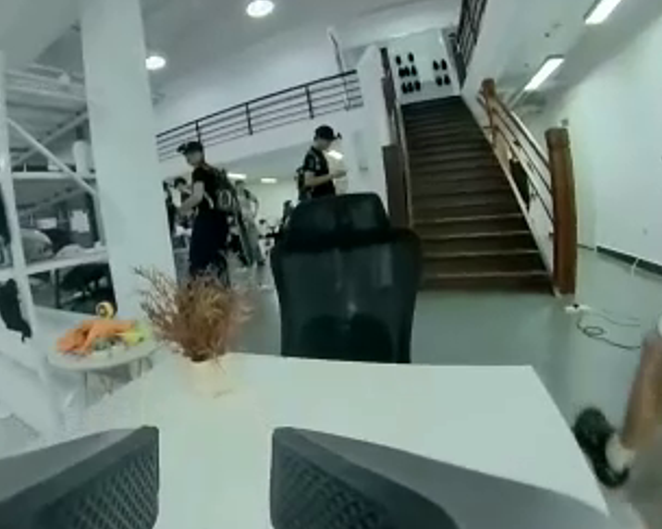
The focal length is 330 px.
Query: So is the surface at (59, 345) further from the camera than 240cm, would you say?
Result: no
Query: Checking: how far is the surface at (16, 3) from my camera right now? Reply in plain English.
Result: That's 117.6cm.
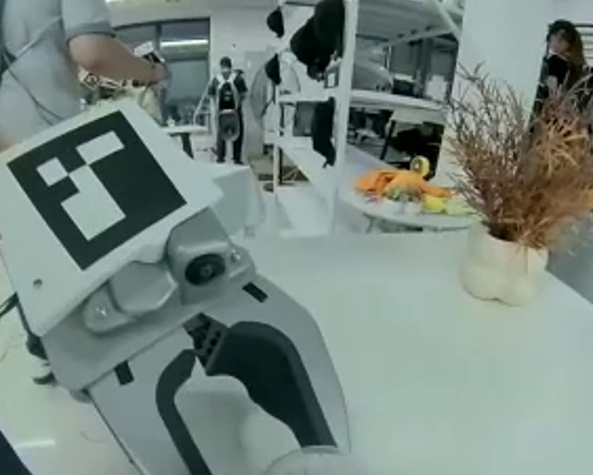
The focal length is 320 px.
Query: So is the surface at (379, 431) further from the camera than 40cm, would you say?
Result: no
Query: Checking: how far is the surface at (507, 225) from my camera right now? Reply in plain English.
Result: That's 32.5cm.
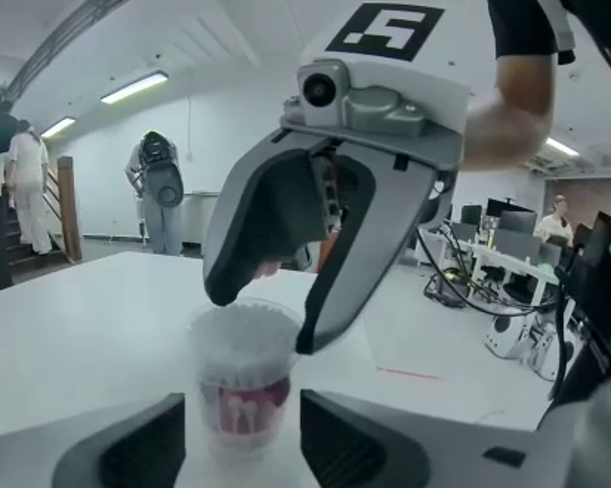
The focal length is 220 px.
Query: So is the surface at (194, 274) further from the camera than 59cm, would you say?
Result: no
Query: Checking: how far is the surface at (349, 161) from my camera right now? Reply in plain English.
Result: That's 13.4cm.
